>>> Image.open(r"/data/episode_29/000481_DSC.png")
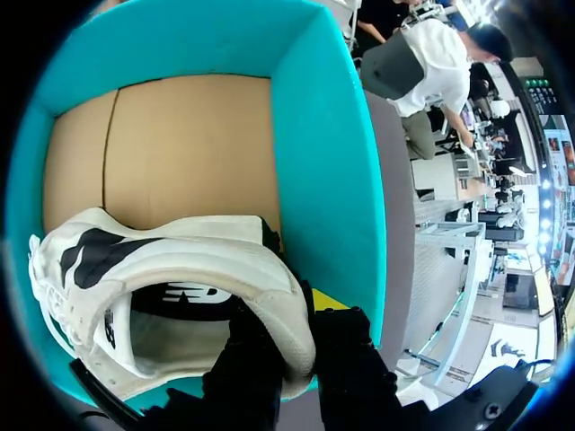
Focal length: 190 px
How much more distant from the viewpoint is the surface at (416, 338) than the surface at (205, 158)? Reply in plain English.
My estimate is 76.2 in.
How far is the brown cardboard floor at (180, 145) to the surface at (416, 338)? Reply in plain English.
Approximately 131.3 in.
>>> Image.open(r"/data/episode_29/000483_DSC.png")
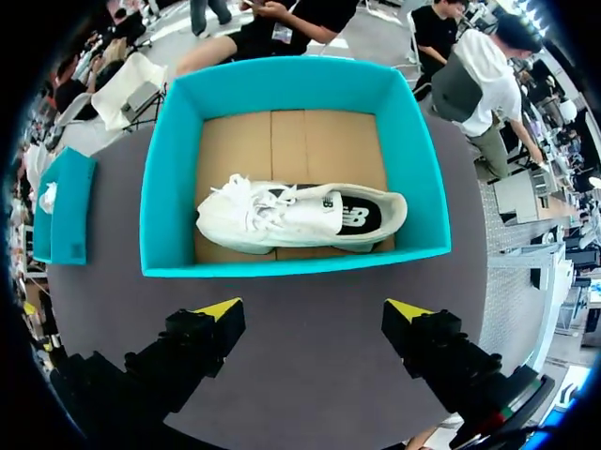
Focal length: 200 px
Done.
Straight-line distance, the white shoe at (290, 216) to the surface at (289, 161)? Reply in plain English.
My estimate is 5.9 in.
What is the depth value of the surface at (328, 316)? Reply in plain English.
The camera is 12.4 in from the surface at (328, 316).
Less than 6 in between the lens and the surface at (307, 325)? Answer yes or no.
no
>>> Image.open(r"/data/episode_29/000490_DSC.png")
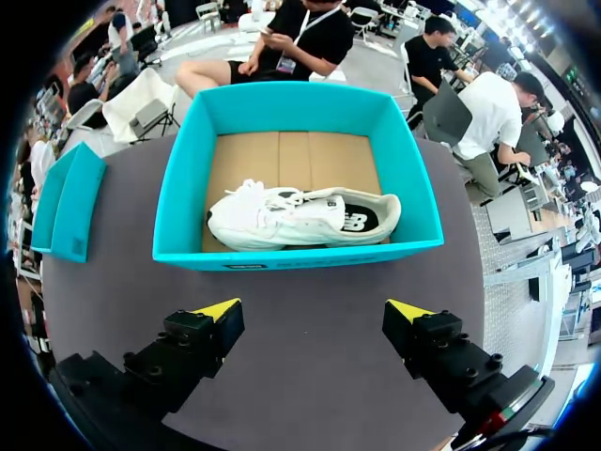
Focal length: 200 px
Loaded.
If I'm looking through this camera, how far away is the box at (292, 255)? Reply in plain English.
It's roughly 7.8 in from the lens.
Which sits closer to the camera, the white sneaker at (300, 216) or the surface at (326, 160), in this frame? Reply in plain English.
The white sneaker at (300, 216).
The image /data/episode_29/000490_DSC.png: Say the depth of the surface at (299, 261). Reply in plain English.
It's 8.8 in away.
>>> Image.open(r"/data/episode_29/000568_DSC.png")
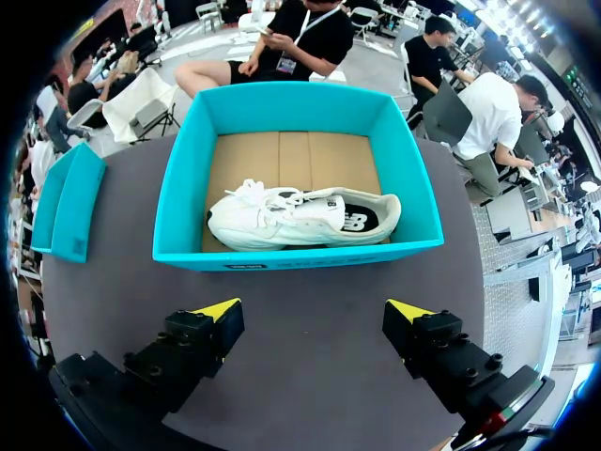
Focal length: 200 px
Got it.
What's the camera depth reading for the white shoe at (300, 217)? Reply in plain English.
It's 9.6 in away.
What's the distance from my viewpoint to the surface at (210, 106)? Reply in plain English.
Close to 11.2 in.
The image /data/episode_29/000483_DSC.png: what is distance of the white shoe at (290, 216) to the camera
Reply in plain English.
Maybe 8.8 in.
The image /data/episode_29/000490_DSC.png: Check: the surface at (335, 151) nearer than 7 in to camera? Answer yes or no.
no
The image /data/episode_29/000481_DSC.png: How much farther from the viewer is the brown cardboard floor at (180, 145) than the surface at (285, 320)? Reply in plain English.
About 3.8 in further away.
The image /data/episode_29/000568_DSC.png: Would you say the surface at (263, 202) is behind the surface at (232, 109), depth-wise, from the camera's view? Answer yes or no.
no
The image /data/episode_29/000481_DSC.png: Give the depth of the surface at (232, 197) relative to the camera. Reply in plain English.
7.5 in from the camera.
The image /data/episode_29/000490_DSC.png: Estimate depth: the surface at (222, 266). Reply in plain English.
10.4 in, roughly.
